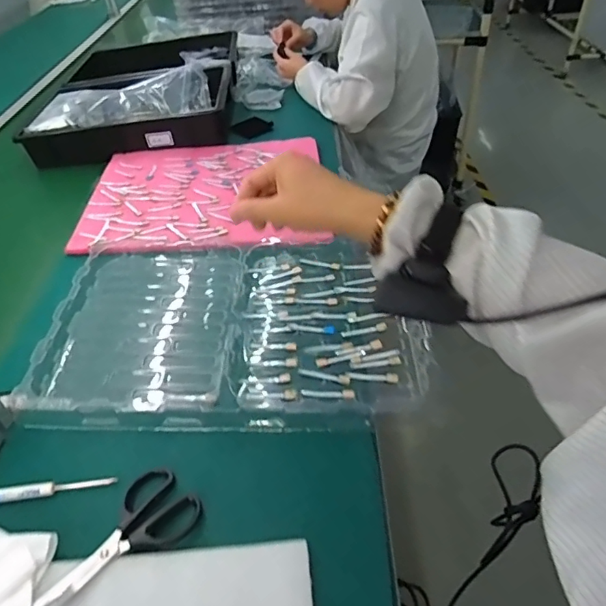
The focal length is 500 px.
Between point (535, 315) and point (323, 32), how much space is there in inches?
52.43

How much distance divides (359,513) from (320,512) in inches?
1.53

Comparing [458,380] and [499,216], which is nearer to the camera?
[499,216]

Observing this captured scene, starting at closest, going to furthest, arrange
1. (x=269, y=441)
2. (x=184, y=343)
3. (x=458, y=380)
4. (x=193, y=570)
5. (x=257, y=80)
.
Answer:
(x=193, y=570)
(x=269, y=441)
(x=184, y=343)
(x=458, y=380)
(x=257, y=80)

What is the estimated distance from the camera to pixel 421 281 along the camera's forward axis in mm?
399

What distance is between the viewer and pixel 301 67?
3.937ft

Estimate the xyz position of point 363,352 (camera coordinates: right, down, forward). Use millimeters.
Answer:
(73, 58, 610)

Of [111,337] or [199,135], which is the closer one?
[111,337]

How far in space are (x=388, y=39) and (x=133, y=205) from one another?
682 millimetres

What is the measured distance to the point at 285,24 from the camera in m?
1.30

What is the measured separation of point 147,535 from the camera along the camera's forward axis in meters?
0.46

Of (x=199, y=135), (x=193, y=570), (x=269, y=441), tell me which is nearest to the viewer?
(x=193, y=570)

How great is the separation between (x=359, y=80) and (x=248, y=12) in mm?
727

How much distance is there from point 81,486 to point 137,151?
719 mm

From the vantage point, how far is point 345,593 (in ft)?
1.58

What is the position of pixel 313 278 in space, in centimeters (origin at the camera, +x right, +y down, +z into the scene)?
(1.5, -3.7, 71.9)

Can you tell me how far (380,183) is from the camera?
1254 mm

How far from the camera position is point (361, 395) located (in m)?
0.57

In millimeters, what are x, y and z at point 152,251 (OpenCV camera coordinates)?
(-233, -81, 756)

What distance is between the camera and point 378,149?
53.10 inches

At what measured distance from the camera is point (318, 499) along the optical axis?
52.0cm

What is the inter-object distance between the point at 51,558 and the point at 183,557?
116mm

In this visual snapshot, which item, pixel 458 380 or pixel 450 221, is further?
pixel 458 380
